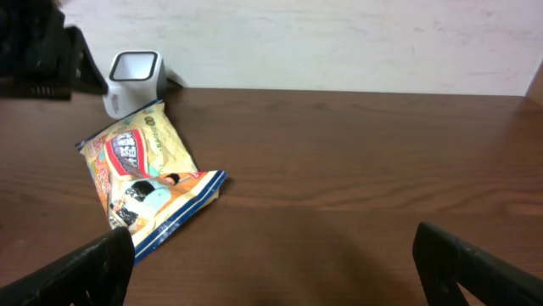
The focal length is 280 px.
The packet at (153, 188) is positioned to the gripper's left.
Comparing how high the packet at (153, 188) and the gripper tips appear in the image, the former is higher.
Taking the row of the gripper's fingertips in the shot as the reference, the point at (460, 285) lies below it.
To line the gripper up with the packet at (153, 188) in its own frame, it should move 5 in to the left and 3 in down.
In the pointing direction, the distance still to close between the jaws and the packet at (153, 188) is 6 in.
